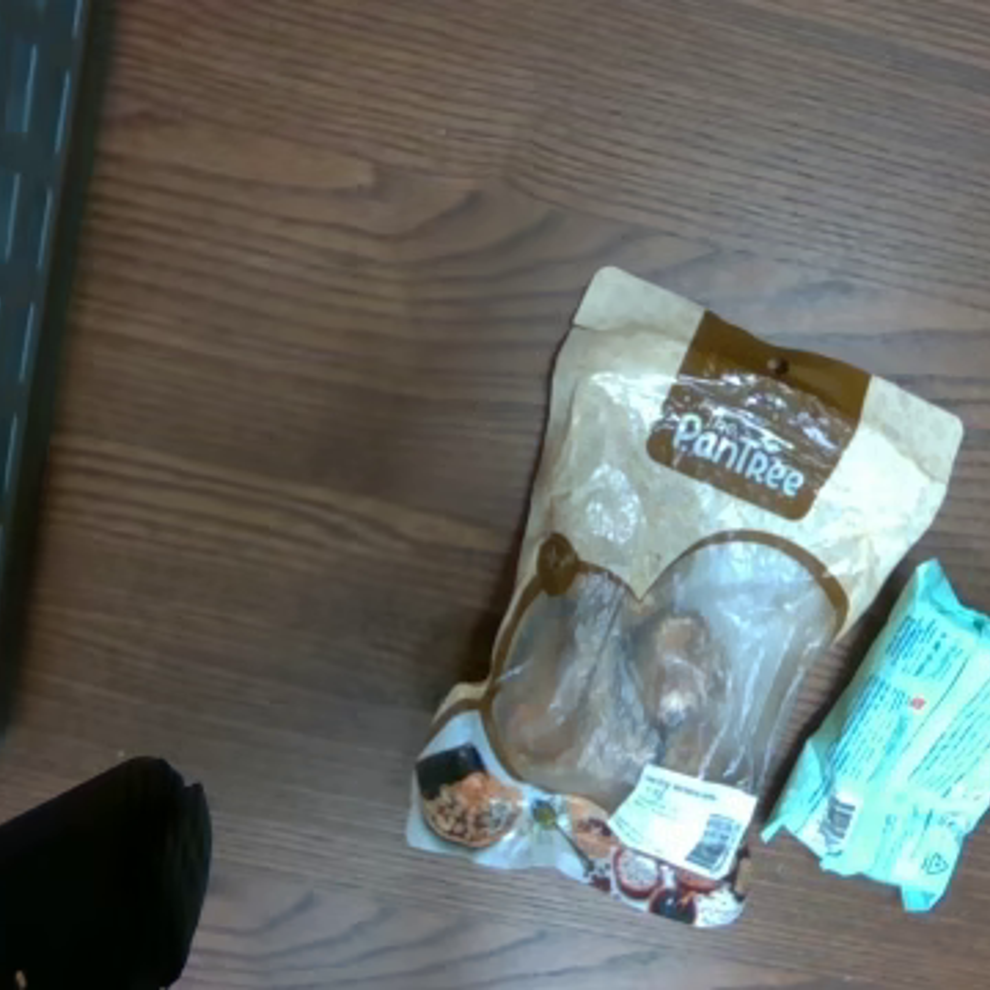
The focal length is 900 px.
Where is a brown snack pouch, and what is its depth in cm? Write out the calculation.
Location: (746, 466)
Edge pixels: (566, 872), (781, 351)
Apparent size = √((781 - 566)² + (872 - 351)²) = 564 px
Physical size ≈ 21.2 cm
Depth = focal length · physical size / apparent size = 900 · 21.2 / 564 = 33.8 cm
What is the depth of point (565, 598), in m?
0.320
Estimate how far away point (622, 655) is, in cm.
32.2
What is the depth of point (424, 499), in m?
0.345
